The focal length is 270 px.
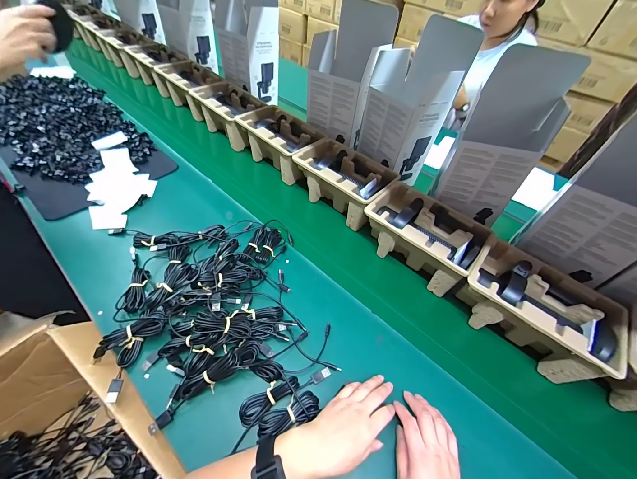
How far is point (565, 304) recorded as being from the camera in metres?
0.466

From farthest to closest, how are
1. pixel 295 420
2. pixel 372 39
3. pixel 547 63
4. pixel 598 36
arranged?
pixel 598 36
pixel 372 39
pixel 547 63
pixel 295 420

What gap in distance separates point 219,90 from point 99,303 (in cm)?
70.0

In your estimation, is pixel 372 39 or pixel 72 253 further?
pixel 372 39

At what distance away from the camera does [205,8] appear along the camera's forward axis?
3.125 ft

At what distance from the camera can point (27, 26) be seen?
49.0 centimetres

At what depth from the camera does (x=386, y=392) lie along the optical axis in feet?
1.280

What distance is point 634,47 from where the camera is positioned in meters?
1.174

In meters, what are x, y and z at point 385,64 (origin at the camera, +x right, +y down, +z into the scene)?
(0.159, -0.415, 0.636)

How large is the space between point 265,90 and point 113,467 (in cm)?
106.2

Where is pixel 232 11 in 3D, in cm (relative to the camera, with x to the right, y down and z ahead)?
(-27.6, -72.6, 85.4)

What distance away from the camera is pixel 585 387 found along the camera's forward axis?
0.455 meters

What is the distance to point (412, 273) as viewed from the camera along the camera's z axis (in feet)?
1.884

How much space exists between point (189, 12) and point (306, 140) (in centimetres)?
70.6

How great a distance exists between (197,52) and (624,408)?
149.1 centimetres

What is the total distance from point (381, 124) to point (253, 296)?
503 millimetres

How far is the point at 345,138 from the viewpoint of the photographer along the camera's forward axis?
0.747 m

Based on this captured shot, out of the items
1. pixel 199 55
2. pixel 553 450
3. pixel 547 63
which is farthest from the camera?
pixel 199 55

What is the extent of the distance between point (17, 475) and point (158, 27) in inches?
59.82

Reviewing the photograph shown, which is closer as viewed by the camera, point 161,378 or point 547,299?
point 161,378

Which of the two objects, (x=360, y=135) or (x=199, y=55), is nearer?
(x=360, y=135)

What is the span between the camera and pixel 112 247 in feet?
1.764

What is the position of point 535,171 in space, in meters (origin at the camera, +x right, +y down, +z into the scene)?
(0.757, -0.237, 0.936)
